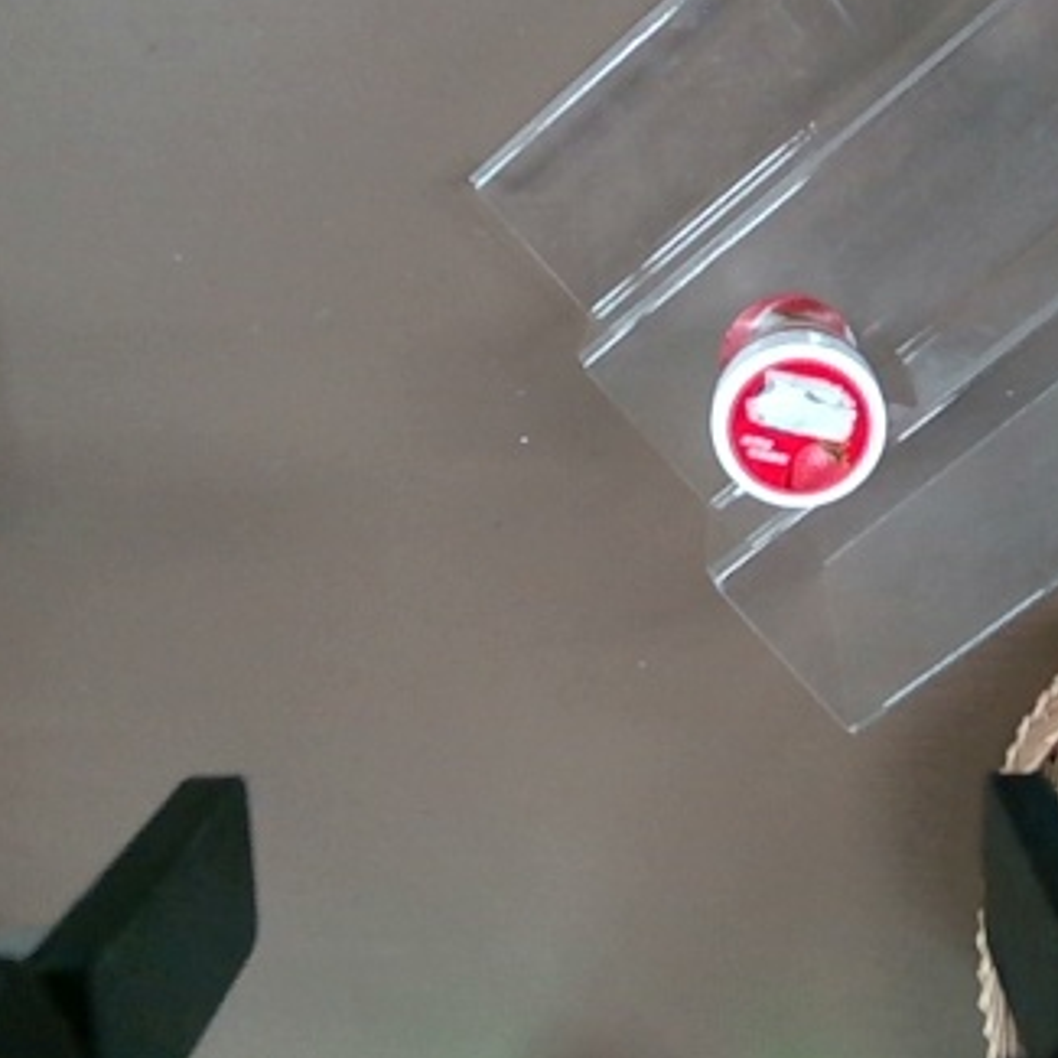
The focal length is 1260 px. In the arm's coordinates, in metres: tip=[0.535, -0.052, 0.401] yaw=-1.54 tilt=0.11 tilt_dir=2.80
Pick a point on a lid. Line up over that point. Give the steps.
Lid: pixel (799, 418)
Spot straight below the gripper: (713, 295)
Offset right in the image ≈ 0.029 m
Offset up in the image ≈ -0.023 m
Image right, in the arm's axes = (cos(yaw), sin(yaw)) = (cos(-1.54), sin(-1.54)) = (0.031, -1.000)
Image up, in the arm's axes = (-sin(yaw), cos(yaw)) = (1.000, 0.031)
Move = offset right · image right + offset up · image up = 0.029 · (0.031, -1.000) + (-0.023) · (1.000, 0.031) = (-0.022, -0.030) m
New position = tip + move = (0.535, -0.052) + (-0.022, -0.030) = (0.513, -0.082) m
Distance to move = √((-0.022)² + (-0.030)²) = 0.037 m
Lined up to begin with (within 0.02 m)? 0.037 ≥ 0.02, so no
